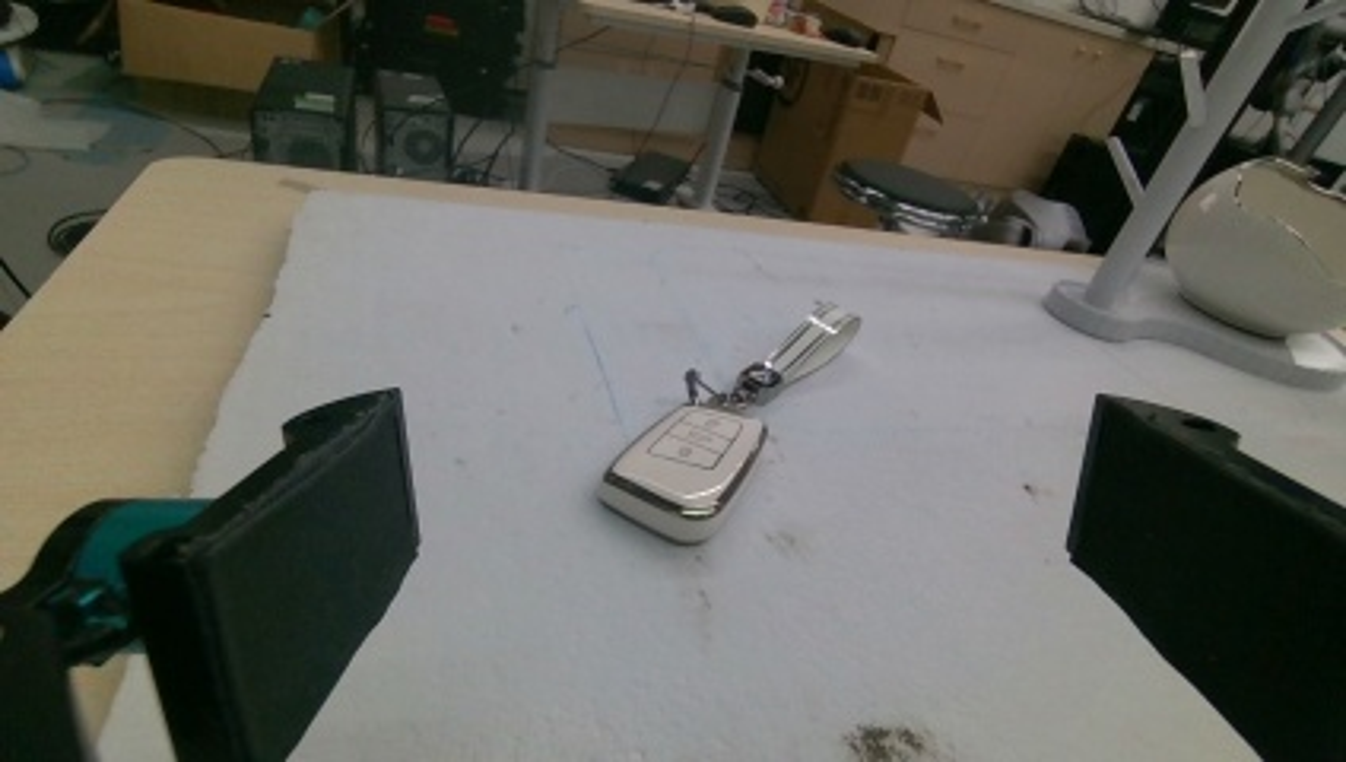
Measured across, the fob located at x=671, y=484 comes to 0.038 m.
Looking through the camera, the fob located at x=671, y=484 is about 0.222 m away.
